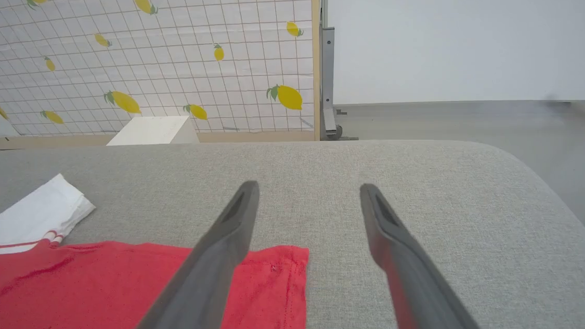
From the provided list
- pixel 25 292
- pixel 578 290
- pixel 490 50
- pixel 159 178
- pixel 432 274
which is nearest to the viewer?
pixel 432 274

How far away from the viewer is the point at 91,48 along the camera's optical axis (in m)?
0.813

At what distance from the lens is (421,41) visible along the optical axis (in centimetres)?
89.8

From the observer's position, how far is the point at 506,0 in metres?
0.794

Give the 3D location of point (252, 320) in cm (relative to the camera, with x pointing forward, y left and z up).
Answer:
(20.7, 3.2, -12.7)

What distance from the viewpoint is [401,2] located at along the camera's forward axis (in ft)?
2.715

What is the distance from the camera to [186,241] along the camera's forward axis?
277 millimetres

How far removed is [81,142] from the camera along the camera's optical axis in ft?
3.498

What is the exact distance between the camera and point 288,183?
13.30 inches

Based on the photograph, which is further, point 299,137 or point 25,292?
point 299,137

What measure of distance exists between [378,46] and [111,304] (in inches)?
39.68

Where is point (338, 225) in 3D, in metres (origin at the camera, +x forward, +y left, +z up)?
(0.280, -0.052, -0.067)

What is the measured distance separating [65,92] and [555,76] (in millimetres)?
1854

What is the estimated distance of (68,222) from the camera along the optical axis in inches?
12.05

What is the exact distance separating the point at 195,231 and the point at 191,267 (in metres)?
0.235

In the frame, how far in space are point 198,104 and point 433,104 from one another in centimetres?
94.7

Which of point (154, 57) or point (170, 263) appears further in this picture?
point (154, 57)

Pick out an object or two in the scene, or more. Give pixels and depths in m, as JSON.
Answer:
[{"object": "metal frame leg", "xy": [327, 78], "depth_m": 0.975}]
